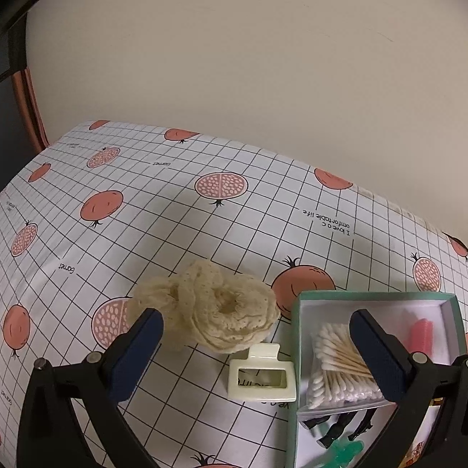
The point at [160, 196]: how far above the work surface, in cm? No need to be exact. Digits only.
0
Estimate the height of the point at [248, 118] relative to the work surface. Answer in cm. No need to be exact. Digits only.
3
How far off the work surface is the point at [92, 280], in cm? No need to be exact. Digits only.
0
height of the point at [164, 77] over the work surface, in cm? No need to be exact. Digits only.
10
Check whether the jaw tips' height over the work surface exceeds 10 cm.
No.
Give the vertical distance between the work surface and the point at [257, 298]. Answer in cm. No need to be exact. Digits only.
4
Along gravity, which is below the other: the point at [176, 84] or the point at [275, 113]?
point at [275, 113]
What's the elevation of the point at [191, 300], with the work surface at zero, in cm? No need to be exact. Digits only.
5
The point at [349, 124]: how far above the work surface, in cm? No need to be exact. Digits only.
8
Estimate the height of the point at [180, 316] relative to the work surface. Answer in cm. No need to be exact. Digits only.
4
